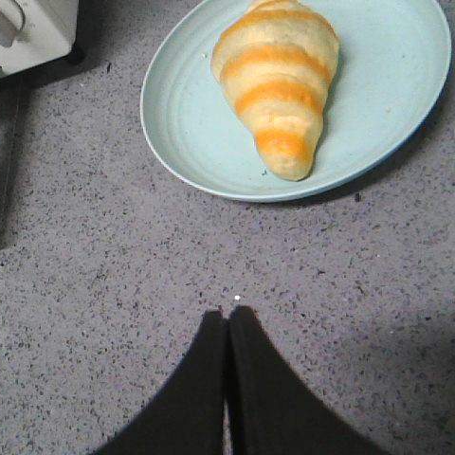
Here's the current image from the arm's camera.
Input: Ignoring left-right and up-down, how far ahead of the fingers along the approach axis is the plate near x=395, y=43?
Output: Close to 22.5 cm.
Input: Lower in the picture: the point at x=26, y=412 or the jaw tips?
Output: The point at x=26, y=412 is lower in the picture.
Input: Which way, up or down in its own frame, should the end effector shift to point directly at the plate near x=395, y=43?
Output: It's up.
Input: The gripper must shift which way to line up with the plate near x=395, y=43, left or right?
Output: That's right.
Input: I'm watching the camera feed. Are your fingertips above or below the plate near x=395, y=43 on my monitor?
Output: In the 2D image, the fingertips are below the plate near x=395, y=43.
